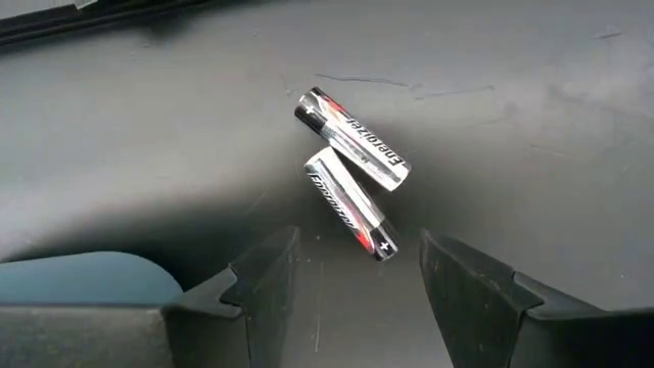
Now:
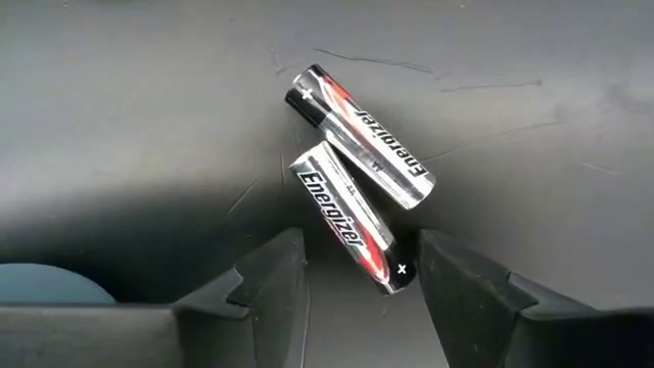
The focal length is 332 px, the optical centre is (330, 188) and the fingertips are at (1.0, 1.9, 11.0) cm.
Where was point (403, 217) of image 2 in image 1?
[391, 200]
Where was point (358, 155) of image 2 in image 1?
[352, 153]
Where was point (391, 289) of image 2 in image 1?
[384, 255]
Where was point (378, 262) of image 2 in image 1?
[371, 237]
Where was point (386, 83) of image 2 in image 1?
[371, 99]
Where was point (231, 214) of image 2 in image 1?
[256, 206]
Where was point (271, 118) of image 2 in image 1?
[285, 130]
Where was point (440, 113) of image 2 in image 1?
[415, 117]
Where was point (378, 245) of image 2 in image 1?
[371, 223]
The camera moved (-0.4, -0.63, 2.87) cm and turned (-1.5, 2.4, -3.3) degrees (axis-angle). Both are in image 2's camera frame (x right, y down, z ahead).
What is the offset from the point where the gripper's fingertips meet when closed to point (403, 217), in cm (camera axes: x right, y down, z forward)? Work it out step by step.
In image 1: (391, 200)
Lens distortion: small
Corrected for the turn = (391, 200) rotated by (1.5, -2.4, 3.3) degrees = (376, 194)
Disparity in x = 376 − 403 = -27 px
Pixels from centre = 376 − 330 = 46 px
Depth = (focal length × move right − pixels from centre × move ahead) ÷ disparity = (332 × (-0.4) − 46 × 2.87) ÷ (-27) = (-132.8 − 132.02) ÷ (-27) = -264.82 ÷ (-27) = 9.8 cm
Right of the camera = (x − centre x) × depth ÷ focal length = (403 − 330) × 9.8 ÷ 332 = 2.2 cm
Down from the camera = (y − centre y) × depth ÷ focal length = (217 − 188) × 9.8 ÷ 332 = 0.9 cm
Offset = (right, down, depth) − fingertips = (2.2, 0.9, 9.8) − (1.0, 1.9, 11.0) = (1.2, -1.0, -1.2) cm
Is that point where the fingertips would close? maybe
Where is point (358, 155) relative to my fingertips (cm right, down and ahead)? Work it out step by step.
In image 1: (352, 153)
Lens distortion: small
Corrected for the turn = (352, 153) rotated by (1.5, -2.4, 3.3) degrees = (340, 145)
Disparity in x = 340 − 358 = -18 px
Pixels from centre = 340 − 330 = 10 px
Depth = (focal length × move right − pixels from centre × move ahead) ÷ disparity = (332 × (-0.4) − 10 × 2.87) ÷ (-18) = (-132.8 − 28.7) ÷ (-18) = -161.5 ÷ (-18) = 9.0 cm
Right of the camera = (x − centre x) × depth ÷ focal length = (358 − 330) × 9.0 ÷ 332 = 0.8 cm
Down from the camera = (y − centre y) × depth ÷ focal length = (155 − 188) × 9.0 ÷ 332 = -0.9 cm
Offset = (right, down, depth) − fingertips = (0.8, -0.9, 9.0) − (1.0, 1.9, 11.0) = (-0.2, -2.8, -2.0) cm
Is that point where the fingertips would close? no
